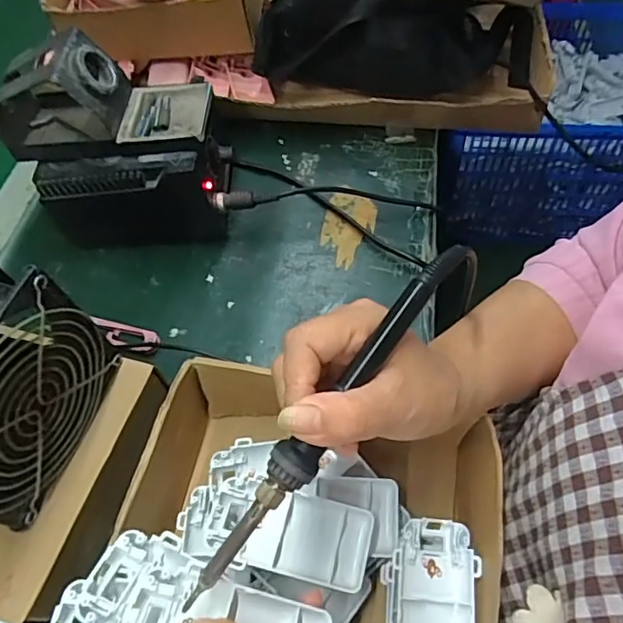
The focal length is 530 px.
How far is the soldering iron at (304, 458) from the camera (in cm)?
25.4
